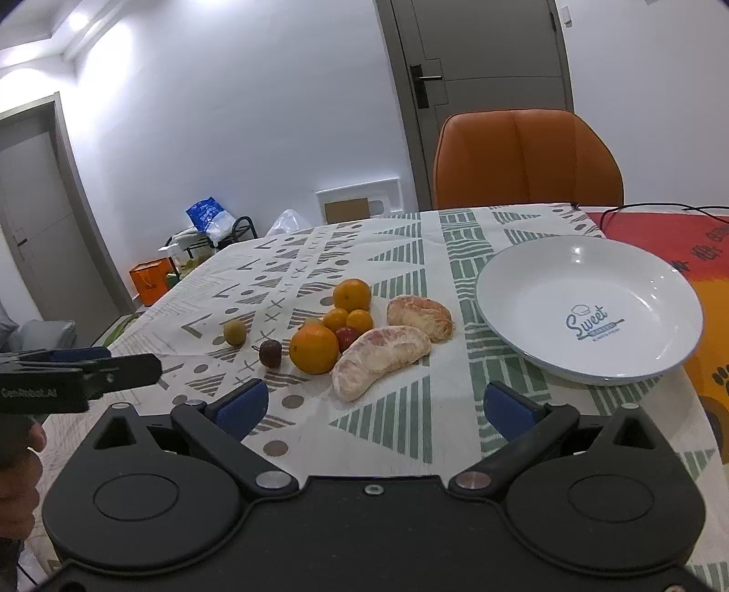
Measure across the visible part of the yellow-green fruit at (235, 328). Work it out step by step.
True span ≈ 3.0 cm
Endpoints: (235, 318), (235, 347)
Apparent span = 347 - 318 = 29 px
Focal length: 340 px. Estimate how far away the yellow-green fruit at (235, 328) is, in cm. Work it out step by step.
Distance from the camera = focal length × true span / apparent span = 340 × 3.0 / 29 = 35.2 cm
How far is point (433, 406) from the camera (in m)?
0.225
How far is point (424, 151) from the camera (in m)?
1.579
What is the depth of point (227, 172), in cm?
180.4
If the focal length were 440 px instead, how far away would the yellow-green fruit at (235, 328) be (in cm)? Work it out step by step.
Distance from the camera = focal length × true span / apparent span = 440 × 3.0 / 29 = 45.5 cm
